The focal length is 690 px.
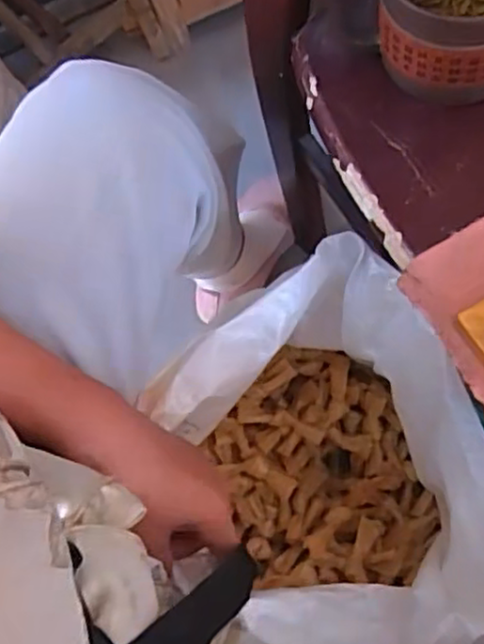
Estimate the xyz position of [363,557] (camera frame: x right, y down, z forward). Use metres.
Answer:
(0.107, 0.204, 0.608)

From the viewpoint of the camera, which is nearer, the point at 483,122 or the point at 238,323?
the point at 483,122

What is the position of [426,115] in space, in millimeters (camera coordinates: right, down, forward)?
(122, -137, 442)

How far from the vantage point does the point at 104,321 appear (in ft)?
1.497

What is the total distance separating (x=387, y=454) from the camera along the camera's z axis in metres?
0.669

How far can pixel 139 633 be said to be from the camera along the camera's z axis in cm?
30.7

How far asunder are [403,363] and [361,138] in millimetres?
197

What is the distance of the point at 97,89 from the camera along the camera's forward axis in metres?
0.461

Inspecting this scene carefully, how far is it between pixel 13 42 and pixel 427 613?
0.936 meters

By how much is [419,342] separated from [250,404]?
0.183 m

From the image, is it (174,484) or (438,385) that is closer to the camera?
(174,484)

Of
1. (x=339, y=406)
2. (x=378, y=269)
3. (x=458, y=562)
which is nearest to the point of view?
(x=458, y=562)

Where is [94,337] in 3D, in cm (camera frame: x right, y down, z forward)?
(-9.2, 0.9, 45.8)

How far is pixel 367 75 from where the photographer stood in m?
0.465

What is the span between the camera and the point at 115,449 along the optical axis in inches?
16.38

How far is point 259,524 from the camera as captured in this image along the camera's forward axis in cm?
64.5

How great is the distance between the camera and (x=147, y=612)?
0.318 meters

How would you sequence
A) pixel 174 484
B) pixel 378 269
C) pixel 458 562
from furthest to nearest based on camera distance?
pixel 378 269, pixel 458 562, pixel 174 484

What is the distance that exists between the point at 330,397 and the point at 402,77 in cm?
33.3

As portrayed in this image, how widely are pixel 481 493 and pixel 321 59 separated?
33.0 cm

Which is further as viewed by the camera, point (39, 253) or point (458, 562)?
point (458, 562)

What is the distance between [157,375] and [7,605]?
33.5 centimetres

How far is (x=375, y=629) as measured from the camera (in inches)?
17.50
